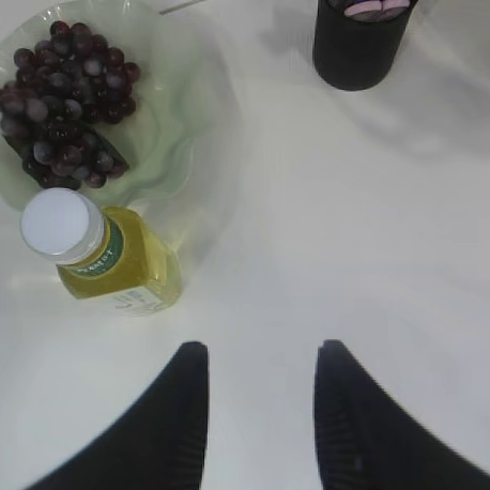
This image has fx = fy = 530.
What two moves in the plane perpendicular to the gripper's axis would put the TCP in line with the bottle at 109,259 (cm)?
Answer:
left 9.1 centimetres; down 5.5 centimetres
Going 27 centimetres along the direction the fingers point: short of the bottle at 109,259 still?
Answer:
no
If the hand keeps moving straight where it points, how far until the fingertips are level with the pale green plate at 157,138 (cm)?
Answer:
41.2 centimetres
